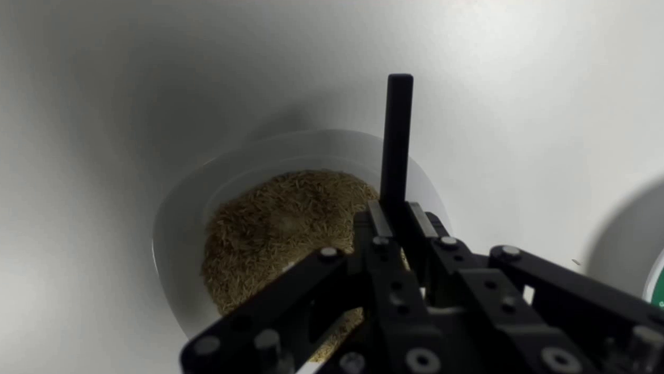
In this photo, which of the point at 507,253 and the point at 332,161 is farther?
the point at 332,161

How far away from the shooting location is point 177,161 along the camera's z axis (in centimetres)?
29.0

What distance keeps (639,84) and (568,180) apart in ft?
0.254

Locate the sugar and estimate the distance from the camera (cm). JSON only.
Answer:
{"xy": [293, 217], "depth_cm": 29.8}

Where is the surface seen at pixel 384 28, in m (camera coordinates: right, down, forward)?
(0.035, -0.106, 0.257)

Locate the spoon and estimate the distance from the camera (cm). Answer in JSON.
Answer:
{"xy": [398, 133], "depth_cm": 16.0}

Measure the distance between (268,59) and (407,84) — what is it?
0.140m

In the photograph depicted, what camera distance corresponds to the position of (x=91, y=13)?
0.259 m

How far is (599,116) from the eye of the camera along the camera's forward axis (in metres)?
0.271

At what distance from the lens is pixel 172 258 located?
0.294m

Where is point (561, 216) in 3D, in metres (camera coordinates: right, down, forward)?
(0.176, 0.022, 0.295)

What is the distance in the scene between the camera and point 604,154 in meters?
0.279

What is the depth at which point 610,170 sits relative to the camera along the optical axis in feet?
0.928

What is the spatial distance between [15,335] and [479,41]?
45.8 cm

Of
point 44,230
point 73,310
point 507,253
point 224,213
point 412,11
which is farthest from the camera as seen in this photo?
point 73,310

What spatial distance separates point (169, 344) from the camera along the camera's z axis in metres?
0.344

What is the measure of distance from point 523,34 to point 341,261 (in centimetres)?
22.4

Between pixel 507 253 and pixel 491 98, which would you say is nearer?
pixel 507 253

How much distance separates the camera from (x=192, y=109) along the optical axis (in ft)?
0.910
